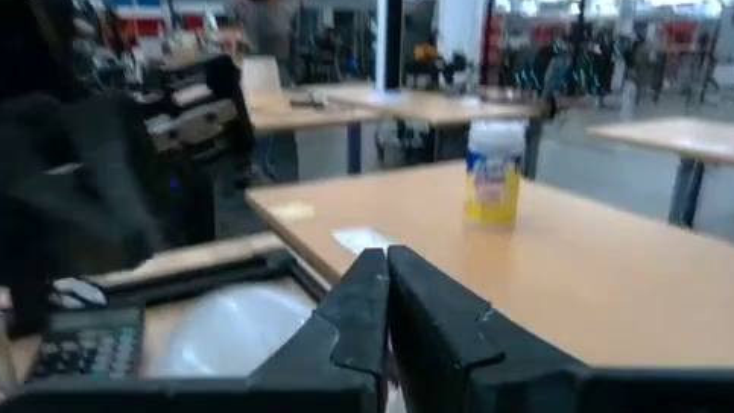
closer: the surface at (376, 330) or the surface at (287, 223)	The surface at (376, 330).
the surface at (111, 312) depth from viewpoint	61 cm.
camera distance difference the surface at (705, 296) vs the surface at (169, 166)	55 cm.
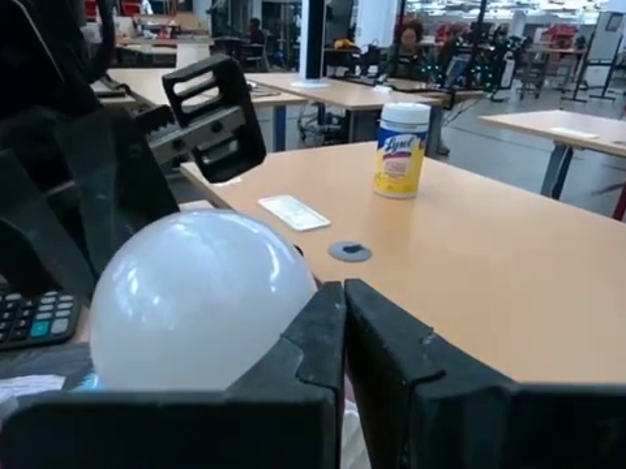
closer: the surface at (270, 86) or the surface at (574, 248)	The surface at (574, 248).
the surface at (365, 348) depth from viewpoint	8 cm.
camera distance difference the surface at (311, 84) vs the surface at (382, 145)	198 cm.
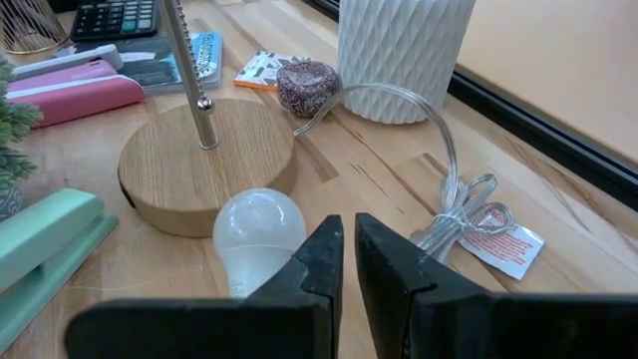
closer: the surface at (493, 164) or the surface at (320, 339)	The surface at (320, 339).
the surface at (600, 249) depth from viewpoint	23 cm.
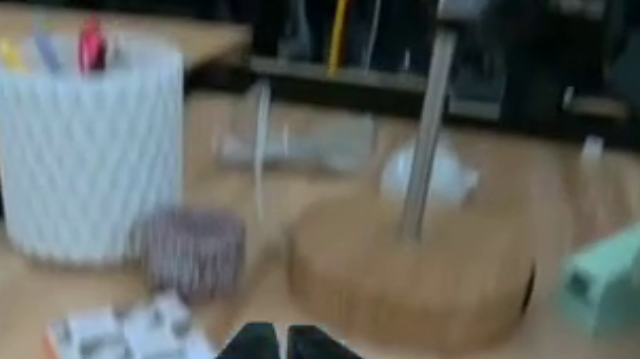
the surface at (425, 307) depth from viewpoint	36 cm.
